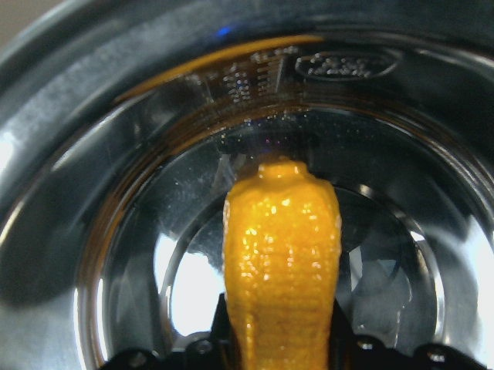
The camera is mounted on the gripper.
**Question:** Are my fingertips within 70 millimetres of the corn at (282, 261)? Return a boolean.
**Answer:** true

